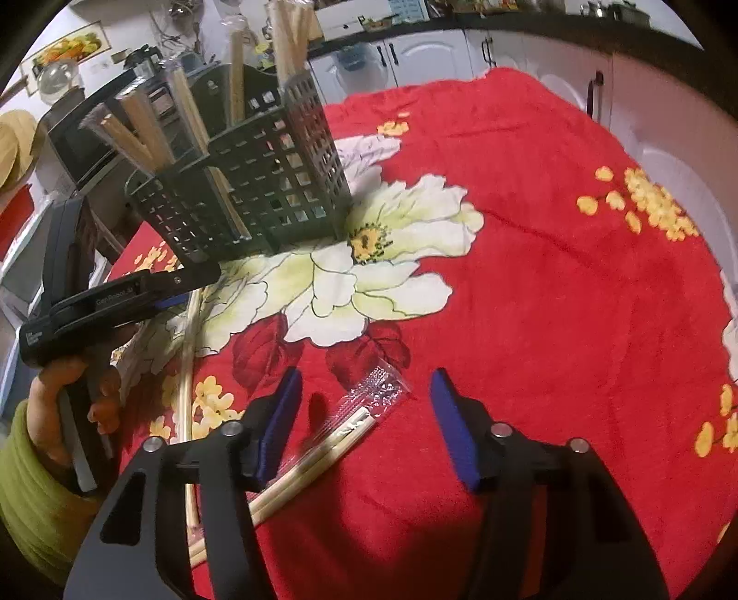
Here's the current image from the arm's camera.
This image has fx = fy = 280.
I'm trying to figure out how much farther back the green caddy at [258, 185] is than the spot at pixel [543, 363]. Any idea? Answer: About 0.063 metres
I'm trying to figure out how much farther back the spot at pixel [476, 93] is than the spot at pixel [164, 409]. Any idea? Answer: About 0.155 metres
I'm trying to figure out how much farther back the spot at pixel [434, 208] is than the spot at pixel [586, 301]. Any idea? Answer: About 0.070 metres
I'm trying to figure out how much farther back the spot at pixel [322, 189] is than the spot at pixel [378, 337]. Any idea? Answer: About 0.030 metres
Let me check the distance from the green caddy at [258, 185] to the spot at pixel [164, 409]. Answer: About 0.174 metres
Measure the straight-line distance from the spot at pixel [322, 189] to the spot at pixel [378, 337]. Answer: About 0.104 metres
How far apart, point to point, are the spot at pixel [586, 301] and the spot at pixel [476, 93]? Answer: About 0.369 metres
